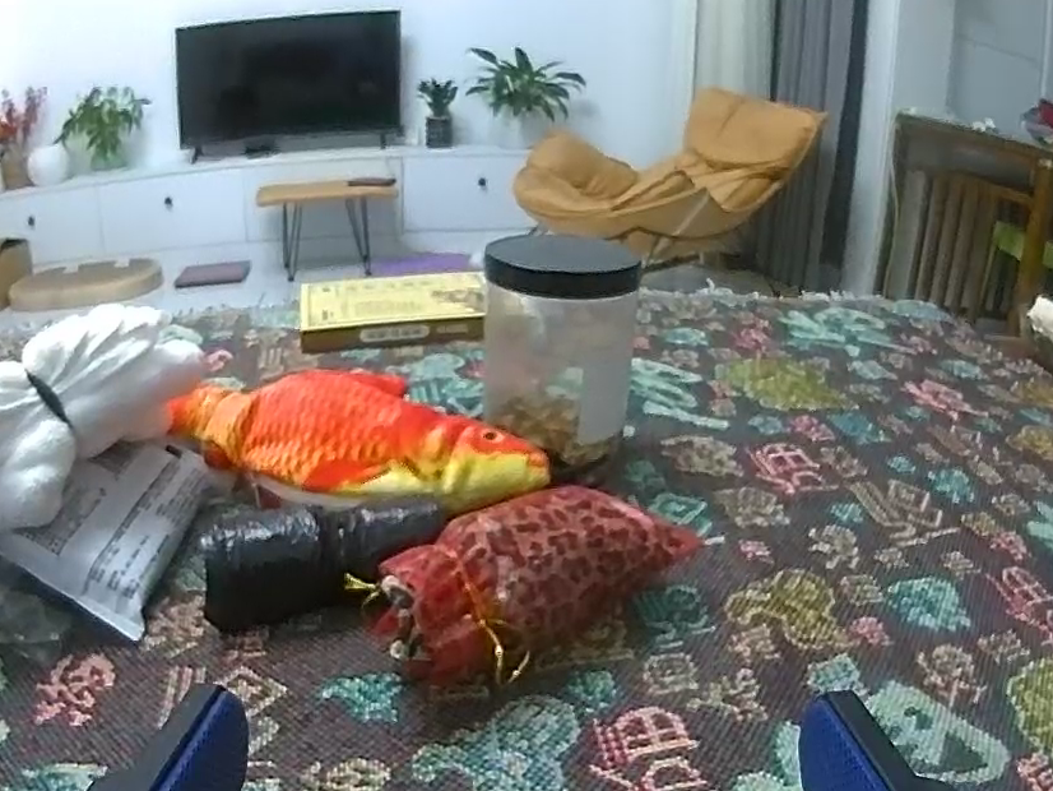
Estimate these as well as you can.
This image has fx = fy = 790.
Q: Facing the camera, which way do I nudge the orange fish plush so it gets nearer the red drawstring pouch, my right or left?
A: left
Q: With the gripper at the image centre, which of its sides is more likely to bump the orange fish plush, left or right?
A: left
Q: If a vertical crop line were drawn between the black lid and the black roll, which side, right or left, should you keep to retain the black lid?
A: right
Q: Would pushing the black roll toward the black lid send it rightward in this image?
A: yes
